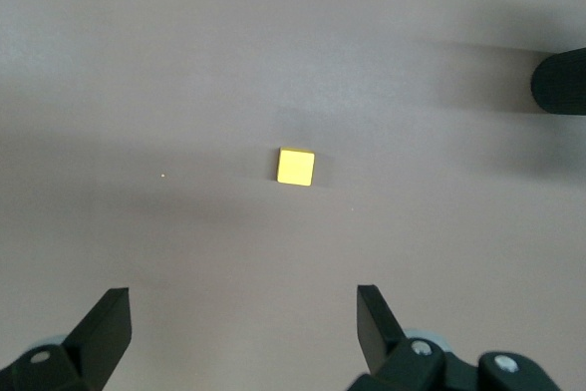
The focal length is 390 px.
Along where the gripper points, the separation between its tips and the yellow block located at (294, 162) is 41.3 cm.
Aligning the TCP with the yellow block located at (294, 162) requires a shift to the right.
